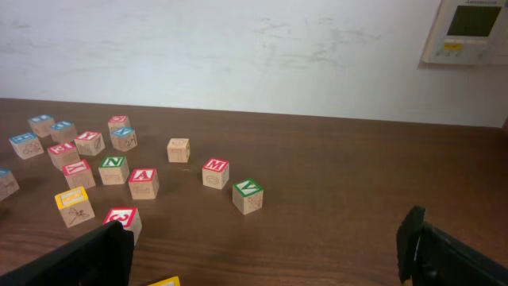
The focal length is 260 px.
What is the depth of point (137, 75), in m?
0.607
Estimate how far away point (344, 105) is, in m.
0.624
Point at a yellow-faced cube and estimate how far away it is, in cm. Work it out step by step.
Location: (178, 146)
Endpoints: (178, 138), (178, 162)
Apparent span = 162 − 138 = 24 px
Actual span ≈ 4.0 cm
Depth = focal length × actual span ÷ apparent span = 260 × 4.0 ÷ 24 = 43.3 cm
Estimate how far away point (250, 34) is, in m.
0.552
